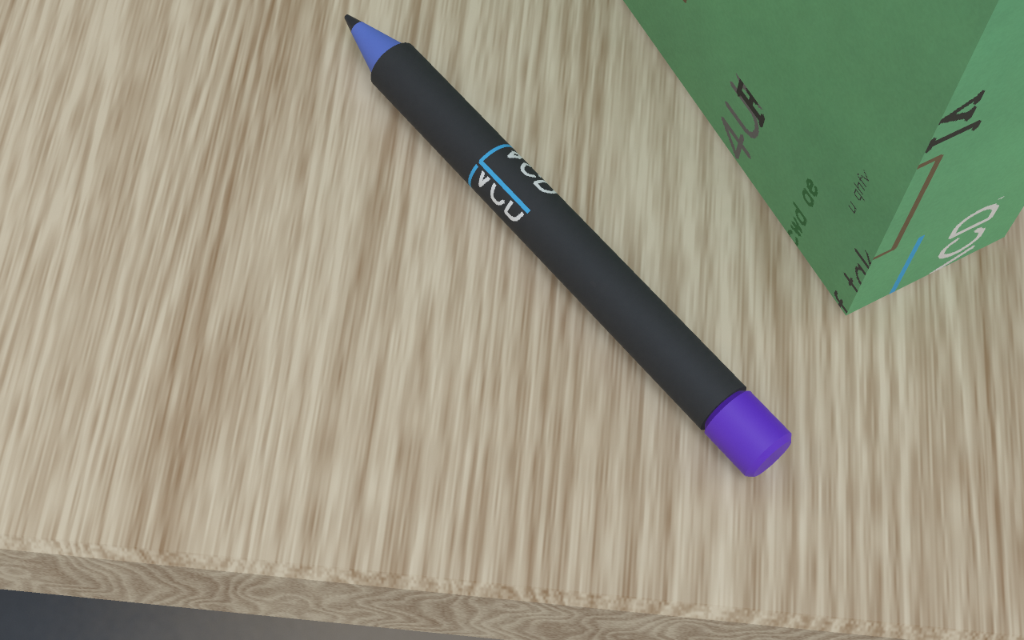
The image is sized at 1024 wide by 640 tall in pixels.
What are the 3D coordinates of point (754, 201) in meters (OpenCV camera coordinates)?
(0.045, -0.022, 0.271)

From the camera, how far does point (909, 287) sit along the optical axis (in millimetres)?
263

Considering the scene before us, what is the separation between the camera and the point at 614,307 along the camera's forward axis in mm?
250

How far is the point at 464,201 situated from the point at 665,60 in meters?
0.05

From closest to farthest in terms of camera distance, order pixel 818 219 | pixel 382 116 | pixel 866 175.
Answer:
pixel 866 175, pixel 818 219, pixel 382 116

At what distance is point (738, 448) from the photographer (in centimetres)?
24.0

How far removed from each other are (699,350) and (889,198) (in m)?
0.04

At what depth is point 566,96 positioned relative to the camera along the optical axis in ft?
0.92

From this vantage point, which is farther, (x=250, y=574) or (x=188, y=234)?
(x=188, y=234)

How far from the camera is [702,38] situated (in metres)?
0.27

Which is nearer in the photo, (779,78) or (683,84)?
(779,78)

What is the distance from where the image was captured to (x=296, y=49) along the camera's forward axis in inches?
11.22

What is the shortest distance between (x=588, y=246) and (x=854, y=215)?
0.04m

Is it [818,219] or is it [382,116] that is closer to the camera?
[818,219]

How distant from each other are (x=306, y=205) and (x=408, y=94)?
0.03 metres

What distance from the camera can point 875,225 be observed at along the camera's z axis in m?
0.23

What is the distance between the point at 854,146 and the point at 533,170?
0.06 metres

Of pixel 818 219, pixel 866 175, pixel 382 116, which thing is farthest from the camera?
pixel 382 116

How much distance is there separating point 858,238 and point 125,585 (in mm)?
139

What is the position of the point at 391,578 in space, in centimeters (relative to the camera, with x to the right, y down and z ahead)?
(-2.0, 4.2, 23.8)

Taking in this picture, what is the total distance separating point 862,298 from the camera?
0.839ft

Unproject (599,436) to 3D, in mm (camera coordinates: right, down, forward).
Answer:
(15, 20, 249)

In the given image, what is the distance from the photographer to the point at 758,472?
0.24m
